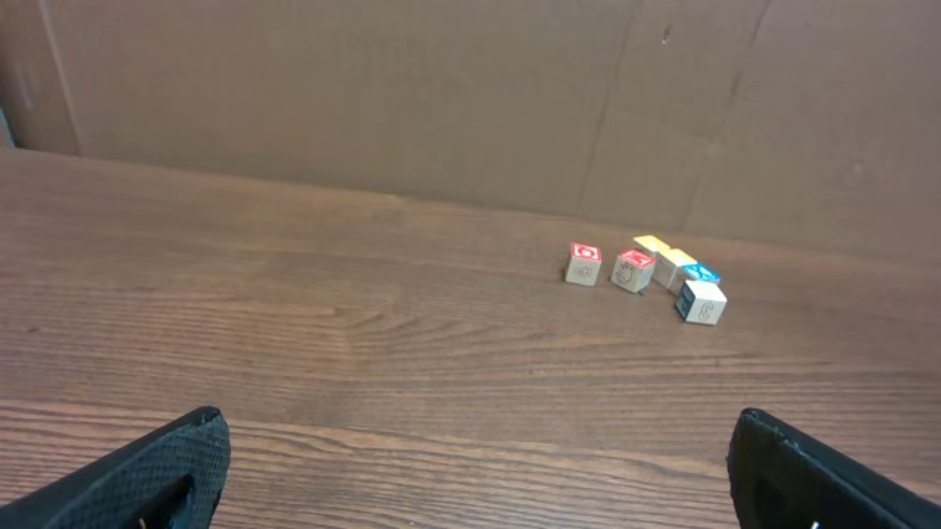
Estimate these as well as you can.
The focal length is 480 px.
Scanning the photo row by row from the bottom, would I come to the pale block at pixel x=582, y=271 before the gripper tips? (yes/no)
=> No
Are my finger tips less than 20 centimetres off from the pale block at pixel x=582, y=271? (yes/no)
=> No
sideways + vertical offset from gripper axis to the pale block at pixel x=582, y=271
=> Right by 11.0 centimetres, down by 14.2 centimetres
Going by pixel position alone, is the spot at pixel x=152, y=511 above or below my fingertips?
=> Below
